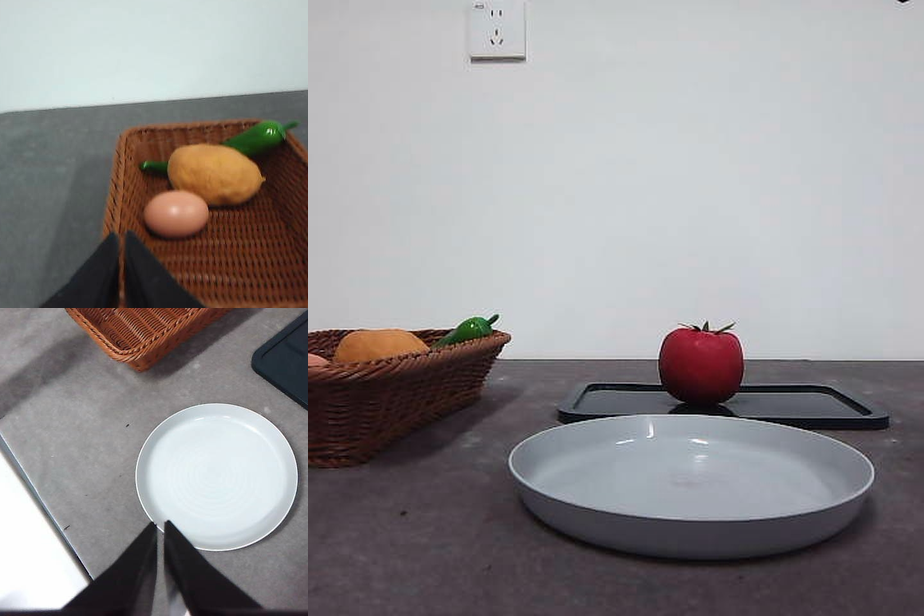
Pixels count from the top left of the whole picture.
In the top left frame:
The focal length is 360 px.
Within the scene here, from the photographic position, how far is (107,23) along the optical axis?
67.3 centimetres

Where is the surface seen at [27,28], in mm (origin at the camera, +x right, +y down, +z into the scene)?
(-236, -235, 661)

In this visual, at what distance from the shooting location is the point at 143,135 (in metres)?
0.45

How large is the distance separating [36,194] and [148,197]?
0.14 metres

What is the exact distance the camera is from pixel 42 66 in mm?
694

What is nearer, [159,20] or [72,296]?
[72,296]

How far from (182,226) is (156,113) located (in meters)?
0.38

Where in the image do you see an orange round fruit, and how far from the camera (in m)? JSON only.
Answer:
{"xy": [214, 173], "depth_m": 0.353}

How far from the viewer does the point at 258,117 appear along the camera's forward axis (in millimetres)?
640

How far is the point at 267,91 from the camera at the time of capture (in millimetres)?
766

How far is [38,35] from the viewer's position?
0.67m

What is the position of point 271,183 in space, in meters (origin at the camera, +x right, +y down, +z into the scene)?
(0.127, 0.032, 0.407)

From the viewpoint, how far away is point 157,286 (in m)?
0.09

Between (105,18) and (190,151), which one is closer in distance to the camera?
(190,151)

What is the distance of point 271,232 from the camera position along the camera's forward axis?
34.9 cm

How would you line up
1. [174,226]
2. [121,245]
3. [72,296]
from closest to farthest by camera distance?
[72,296] → [121,245] → [174,226]

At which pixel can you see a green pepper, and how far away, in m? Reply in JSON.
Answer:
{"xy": [255, 137], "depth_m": 0.408}

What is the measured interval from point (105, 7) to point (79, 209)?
0.42 metres

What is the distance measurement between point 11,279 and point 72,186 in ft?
0.52

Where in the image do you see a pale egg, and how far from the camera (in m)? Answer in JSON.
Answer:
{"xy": [176, 212], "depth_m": 0.324}
